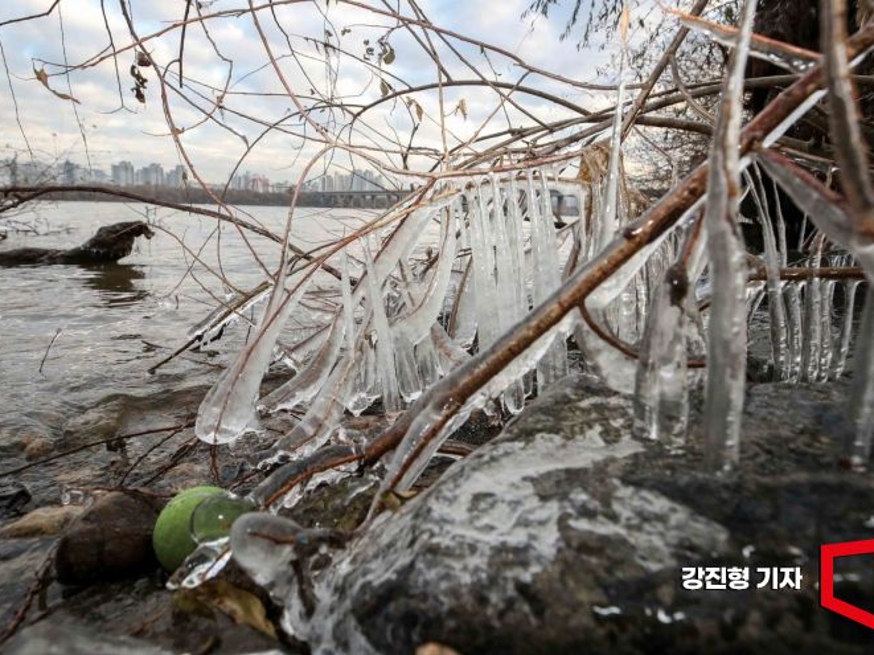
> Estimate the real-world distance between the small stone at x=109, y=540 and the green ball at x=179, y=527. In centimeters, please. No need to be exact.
6 cm
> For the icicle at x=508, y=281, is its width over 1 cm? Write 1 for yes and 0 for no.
1
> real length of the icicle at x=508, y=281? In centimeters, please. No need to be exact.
21 cm
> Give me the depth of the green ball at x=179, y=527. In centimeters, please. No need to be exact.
48 cm
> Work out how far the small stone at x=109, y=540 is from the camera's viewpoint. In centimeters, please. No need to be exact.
49 cm
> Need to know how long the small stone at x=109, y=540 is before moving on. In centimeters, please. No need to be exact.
10 cm
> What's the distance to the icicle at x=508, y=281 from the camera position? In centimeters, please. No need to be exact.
58 cm
